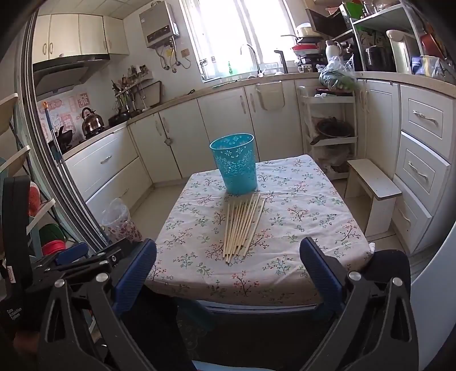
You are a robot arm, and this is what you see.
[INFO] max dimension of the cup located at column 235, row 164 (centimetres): 20
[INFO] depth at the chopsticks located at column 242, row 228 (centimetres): 41
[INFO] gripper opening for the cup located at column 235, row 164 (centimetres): 11
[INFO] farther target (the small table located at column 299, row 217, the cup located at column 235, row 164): cup
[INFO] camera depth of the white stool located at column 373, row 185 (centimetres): 61
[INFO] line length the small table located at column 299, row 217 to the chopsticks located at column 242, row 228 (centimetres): 14
